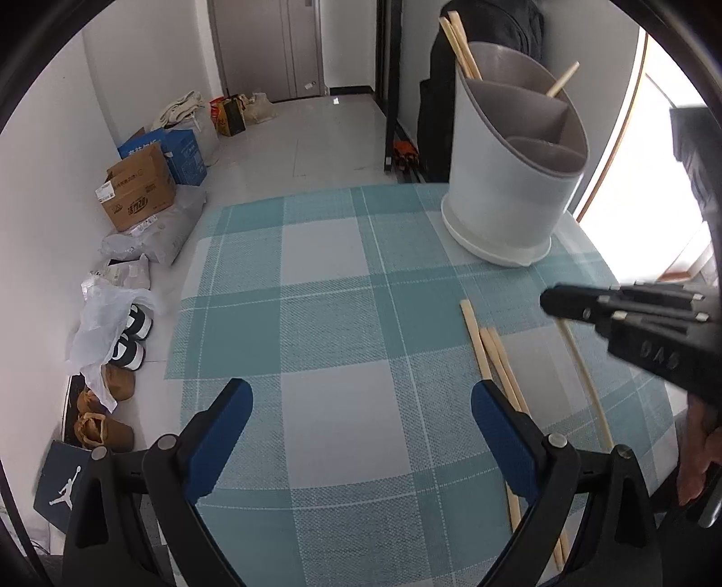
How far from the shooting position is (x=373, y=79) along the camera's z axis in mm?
1659

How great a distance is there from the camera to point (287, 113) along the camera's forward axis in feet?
5.098

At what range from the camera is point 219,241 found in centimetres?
23.9

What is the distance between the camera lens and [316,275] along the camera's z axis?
0.217 m

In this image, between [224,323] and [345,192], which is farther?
[345,192]

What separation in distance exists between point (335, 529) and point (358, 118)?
184.8 cm

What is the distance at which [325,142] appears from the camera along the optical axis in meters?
1.223

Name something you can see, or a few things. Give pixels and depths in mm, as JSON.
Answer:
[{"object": "teal checked tablecloth", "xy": [325, 316], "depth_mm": 196}, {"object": "white utensil holder", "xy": [510, 180], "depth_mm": 152}]

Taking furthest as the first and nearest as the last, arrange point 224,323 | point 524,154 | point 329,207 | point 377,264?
point 329,207 → point 377,264 → point 224,323 → point 524,154

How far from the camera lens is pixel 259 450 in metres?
0.143

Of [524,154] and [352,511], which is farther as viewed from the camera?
[524,154]

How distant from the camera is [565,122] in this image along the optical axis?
14.7 centimetres

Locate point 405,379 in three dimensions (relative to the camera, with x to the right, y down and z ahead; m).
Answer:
(0.028, 0.045, 0.170)

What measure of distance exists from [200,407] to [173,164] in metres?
1.133

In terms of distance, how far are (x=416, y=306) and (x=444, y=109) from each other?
429mm

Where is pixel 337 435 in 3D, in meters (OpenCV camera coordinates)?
(-0.014, 0.074, 0.151)

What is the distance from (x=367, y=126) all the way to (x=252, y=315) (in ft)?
5.127

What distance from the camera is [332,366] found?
0.175m
